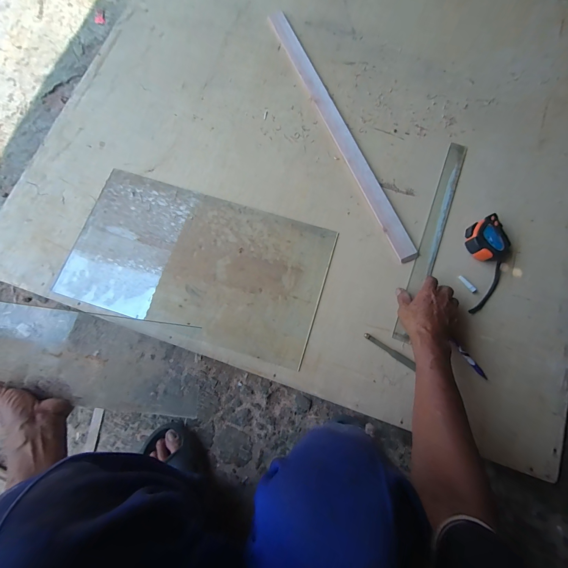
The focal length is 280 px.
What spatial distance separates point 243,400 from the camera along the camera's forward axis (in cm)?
58.7

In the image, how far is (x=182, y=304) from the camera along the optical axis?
576 mm

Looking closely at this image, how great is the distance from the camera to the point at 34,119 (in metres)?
0.74

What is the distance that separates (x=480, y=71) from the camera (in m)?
0.69

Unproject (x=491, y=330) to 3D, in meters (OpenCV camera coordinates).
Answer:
(0.403, 0.091, 0.552)

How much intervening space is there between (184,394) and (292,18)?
3.142 ft

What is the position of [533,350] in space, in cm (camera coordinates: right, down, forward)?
(47.1, 12.5, 53.5)

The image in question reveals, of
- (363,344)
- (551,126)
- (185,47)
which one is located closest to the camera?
(363,344)

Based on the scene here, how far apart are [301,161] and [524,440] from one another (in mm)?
700

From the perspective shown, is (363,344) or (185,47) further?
(185,47)

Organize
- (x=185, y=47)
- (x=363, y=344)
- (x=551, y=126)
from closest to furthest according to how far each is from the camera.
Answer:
(x=363, y=344)
(x=551, y=126)
(x=185, y=47)

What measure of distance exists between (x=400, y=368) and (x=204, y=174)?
582mm

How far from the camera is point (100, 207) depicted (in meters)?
0.63

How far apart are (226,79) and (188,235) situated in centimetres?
42.2

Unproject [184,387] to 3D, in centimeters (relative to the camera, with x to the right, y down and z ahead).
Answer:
(-20.7, 21.7, 59.3)

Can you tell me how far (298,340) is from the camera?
560mm

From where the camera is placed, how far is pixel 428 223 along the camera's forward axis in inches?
24.00

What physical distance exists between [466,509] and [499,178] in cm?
63.4

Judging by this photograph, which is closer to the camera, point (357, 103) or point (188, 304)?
point (188, 304)

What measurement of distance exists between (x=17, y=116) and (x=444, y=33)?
44.30 inches

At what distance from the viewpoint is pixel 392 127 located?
663mm

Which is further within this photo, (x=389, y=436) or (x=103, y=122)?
(x=103, y=122)

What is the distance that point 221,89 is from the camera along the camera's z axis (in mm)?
696
